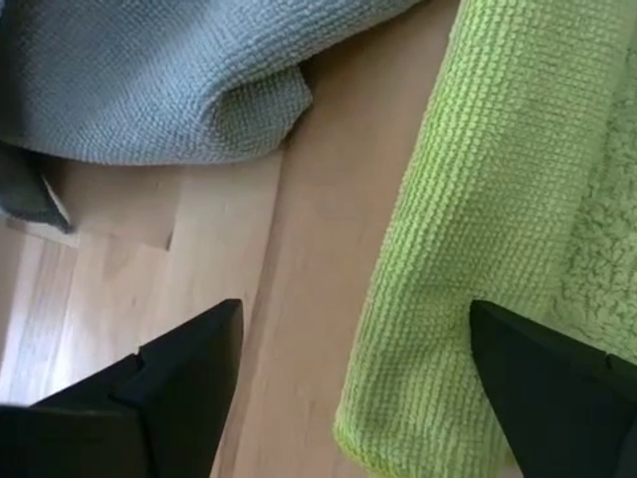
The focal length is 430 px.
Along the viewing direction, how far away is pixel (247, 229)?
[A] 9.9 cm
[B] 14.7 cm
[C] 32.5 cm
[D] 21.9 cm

B

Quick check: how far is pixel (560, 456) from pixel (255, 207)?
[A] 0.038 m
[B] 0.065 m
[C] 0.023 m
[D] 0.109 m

D

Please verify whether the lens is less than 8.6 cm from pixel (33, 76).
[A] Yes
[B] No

B

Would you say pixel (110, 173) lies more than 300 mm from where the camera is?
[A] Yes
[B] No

B

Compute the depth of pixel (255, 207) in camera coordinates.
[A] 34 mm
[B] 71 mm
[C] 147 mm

C

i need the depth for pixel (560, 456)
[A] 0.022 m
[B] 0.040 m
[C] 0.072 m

C

